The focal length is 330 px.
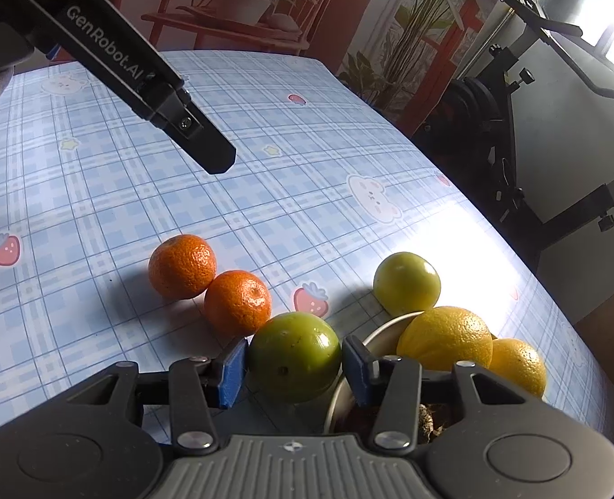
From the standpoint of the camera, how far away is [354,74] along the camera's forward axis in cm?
91.9

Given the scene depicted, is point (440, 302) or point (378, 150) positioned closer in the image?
point (440, 302)

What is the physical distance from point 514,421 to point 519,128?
140.9cm

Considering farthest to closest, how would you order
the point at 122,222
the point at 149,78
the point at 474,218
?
the point at 474,218 → the point at 122,222 → the point at 149,78

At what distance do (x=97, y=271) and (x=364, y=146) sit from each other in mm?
316

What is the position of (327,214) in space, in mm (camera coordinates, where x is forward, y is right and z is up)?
(271, 16, 28)

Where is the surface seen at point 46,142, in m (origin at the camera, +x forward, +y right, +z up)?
(0.210, -0.218, 0.093)

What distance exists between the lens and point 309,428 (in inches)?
6.00

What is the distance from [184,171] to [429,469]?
0.812 ft

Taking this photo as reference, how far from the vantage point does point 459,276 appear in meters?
0.288

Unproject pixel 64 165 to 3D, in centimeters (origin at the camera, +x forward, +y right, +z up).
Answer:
(20.3, -18.4, 6.6)

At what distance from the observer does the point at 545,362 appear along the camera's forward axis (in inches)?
10.37

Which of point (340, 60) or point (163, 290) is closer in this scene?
point (163, 290)

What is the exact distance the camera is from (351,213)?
28.3cm

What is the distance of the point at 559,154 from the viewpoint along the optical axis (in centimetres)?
94.2

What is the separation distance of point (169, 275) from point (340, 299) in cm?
11.0

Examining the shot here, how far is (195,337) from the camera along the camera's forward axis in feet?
0.544

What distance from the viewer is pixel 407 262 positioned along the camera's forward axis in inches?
8.17

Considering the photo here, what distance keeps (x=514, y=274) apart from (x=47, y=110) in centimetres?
53.3

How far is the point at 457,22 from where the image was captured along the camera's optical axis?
2.606ft

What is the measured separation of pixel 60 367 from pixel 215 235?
0.127m

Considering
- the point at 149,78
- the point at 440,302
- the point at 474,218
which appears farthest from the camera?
the point at 474,218

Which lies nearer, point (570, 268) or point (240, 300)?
point (240, 300)
